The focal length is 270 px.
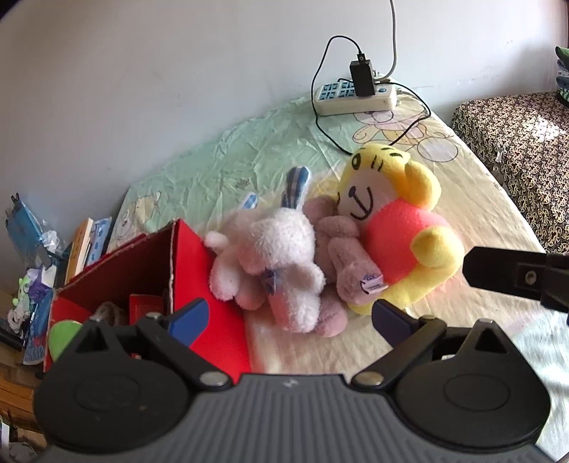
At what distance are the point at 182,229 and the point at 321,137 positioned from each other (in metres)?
0.314

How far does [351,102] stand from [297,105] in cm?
15.2

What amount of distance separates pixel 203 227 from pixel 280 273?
0.793 feet

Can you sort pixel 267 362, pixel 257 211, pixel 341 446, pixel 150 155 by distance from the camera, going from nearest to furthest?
pixel 341 446
pixel 267 362
pixel 257 211
pixel 150 155

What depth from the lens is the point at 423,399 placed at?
1.94 inches

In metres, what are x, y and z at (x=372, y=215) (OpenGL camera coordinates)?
(0.075, 0.020, -0.244)

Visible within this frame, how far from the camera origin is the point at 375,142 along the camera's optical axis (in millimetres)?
404

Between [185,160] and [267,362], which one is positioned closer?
[267,362]

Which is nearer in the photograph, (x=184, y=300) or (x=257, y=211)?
(x=184, y=300)

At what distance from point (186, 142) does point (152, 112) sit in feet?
0.409

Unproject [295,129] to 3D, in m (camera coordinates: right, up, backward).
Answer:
(0.003, 0.214, -0.501)

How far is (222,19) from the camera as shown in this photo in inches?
15.61

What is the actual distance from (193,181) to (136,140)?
0.243 meters

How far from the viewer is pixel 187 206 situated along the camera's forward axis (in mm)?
484

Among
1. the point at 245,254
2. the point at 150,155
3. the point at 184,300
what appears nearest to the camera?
the point at 184,300

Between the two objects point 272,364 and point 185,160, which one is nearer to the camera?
point 272,364

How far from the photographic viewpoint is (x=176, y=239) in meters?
0.237

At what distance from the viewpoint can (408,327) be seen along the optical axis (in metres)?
0.095

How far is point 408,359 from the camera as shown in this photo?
0.069 metres

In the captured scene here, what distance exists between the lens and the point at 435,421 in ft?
0.135

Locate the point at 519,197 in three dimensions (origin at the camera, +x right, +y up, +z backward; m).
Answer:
(0.523, 0.090, -0.443)

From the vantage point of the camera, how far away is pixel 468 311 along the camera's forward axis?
0.725ft

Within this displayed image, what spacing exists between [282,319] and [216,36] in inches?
21.83
